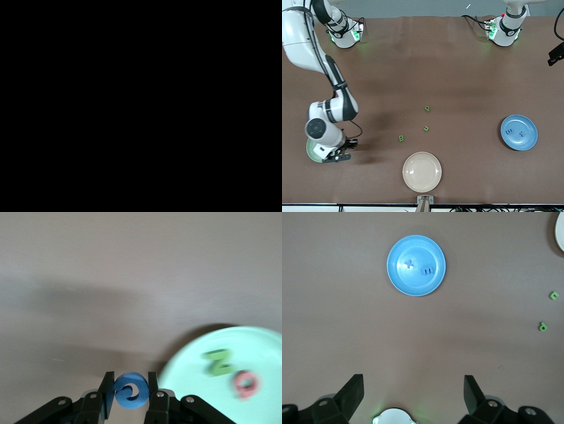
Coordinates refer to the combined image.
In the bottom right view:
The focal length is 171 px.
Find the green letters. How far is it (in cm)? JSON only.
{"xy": [543, 326], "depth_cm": 63.4}
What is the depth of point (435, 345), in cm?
66.0
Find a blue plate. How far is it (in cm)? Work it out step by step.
Position in the image: (414, 284)
Opposite edges: (416, 235), (416, 296)
Apparent span = 296 - 235 = 61 px
Actual span ≈ 19.9 cm
Distance from the camera = focal length × actual span / apparent span = 171 × 19.9 / 61 = 55.8 cm
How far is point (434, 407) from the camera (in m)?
0.716
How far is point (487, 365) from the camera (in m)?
0.674
